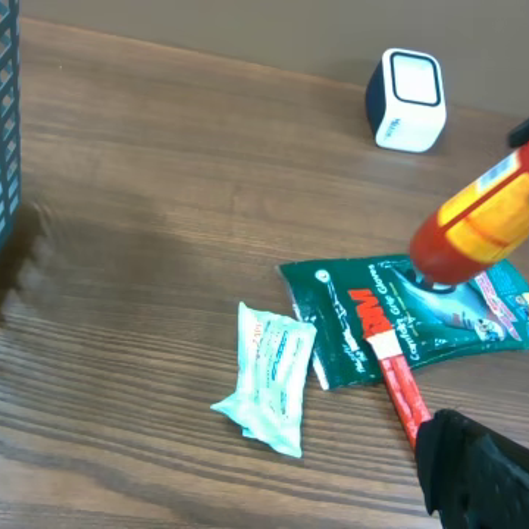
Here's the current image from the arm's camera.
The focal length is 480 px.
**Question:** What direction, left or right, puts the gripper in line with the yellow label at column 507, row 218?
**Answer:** Right

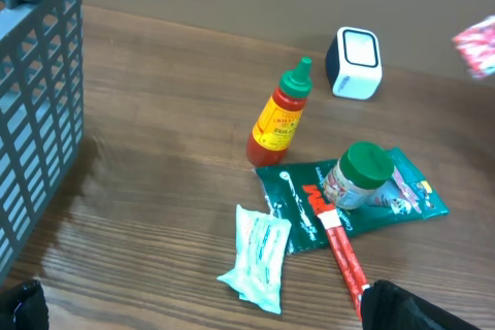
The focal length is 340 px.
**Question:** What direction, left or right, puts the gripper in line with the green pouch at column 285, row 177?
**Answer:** Right

